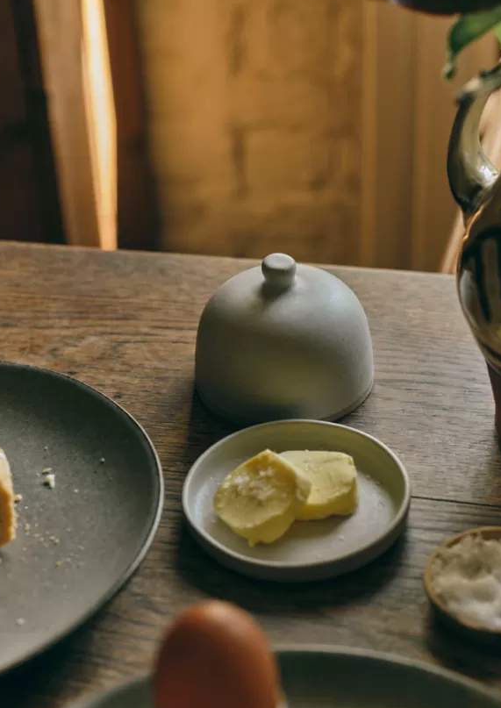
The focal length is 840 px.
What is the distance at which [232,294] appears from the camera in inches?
26.4

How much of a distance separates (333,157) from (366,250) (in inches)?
8.1

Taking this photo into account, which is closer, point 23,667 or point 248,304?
point 23,667

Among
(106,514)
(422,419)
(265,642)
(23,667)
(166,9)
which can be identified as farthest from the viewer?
(166,9)

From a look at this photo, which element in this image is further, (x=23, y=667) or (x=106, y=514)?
(x=106, y=514)

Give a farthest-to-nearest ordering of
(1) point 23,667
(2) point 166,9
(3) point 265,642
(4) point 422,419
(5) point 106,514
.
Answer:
(2) point 166,9 > (4) point 422,419 > (5) point 106,514 > (1) point 23,667 > (3) point 265,642

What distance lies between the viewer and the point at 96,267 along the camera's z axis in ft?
3.15

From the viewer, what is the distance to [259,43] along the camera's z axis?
5.28 feet

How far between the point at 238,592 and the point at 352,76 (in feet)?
4.28

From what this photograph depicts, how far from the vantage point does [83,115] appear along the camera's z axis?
1.68 m

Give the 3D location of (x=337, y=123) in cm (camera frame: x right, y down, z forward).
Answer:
(17, -46, 167)

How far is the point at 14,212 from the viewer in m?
1.72

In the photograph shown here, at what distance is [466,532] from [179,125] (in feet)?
4.52

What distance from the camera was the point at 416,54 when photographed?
61.5 inches

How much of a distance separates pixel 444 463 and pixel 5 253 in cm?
61

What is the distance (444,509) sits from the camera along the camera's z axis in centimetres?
58

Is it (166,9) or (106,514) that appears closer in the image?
(106,514)

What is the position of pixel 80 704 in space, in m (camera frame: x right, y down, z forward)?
(-0.08, 0.16, 0.40)

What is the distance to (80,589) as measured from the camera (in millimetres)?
513

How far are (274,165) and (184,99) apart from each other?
225mm

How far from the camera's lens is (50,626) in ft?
1.59

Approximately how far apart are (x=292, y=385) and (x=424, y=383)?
142mm

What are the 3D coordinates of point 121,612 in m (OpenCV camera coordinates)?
(-0.08, 0.16, 0.51)
